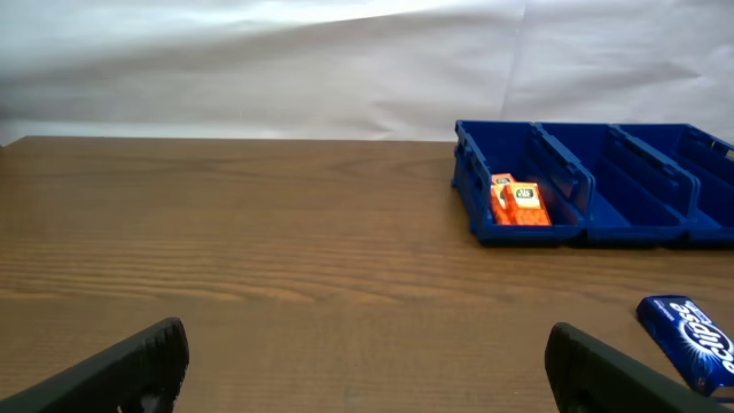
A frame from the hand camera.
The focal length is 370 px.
1. Would the orange box at (x=525, y=210) have to move leftward in the picture to reach its centre?
yes
2. The blue plastic three-bin tray at (x=633, y=179) would end up on which side, left or right, if the picture were turned through 360°?
right
